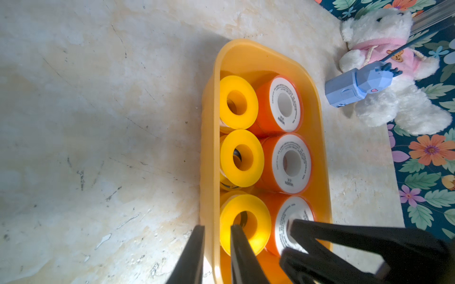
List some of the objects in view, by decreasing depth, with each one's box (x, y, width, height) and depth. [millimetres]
- white teddy bear: [339, 8, 113, 127]; 391 mm
- blue plastic toy: [325, 61, 77, 46]; 314 mm
- orange tape roll: [248, 75, 55, 63]; 209 mm
- orange tape roll: [255, 133, 56, 61]; 198 mm
- yellow tape roll: [220, 75, 39, 58]; 188 mm
- yellow tape roll: [220, 129, 44, 58]; 160 mm
- yellow tape roll: [220, 191, 52, 65]; 155 mm

